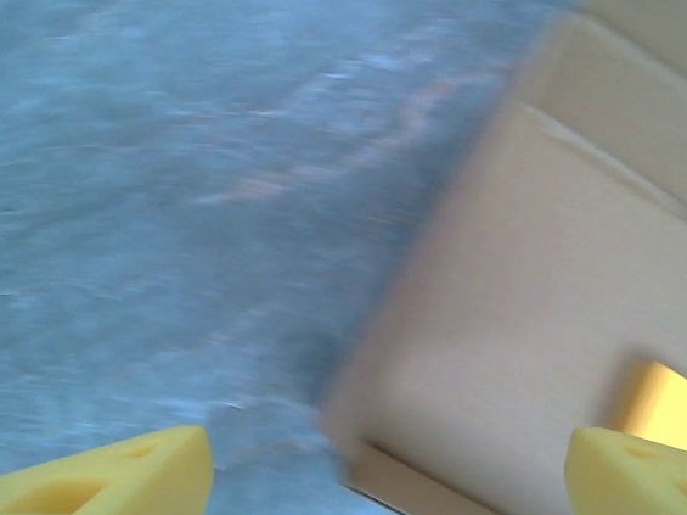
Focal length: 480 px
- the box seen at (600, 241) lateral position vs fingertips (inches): right by 3.8
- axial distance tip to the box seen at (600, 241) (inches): 5.2
